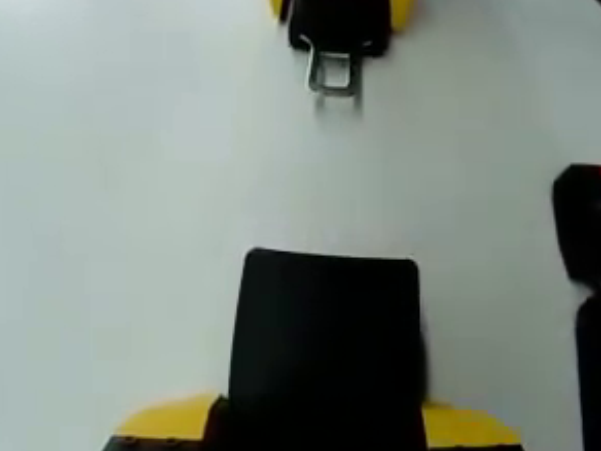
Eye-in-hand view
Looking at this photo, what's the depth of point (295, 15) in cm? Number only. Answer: 19.9
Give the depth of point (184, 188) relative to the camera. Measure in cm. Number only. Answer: 17.1
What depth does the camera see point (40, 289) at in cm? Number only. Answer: 15.0
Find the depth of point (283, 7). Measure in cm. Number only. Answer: 21.7
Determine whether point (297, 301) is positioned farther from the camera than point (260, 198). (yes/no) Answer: no
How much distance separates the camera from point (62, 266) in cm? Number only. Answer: 15.5
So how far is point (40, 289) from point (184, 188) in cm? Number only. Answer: 7.3
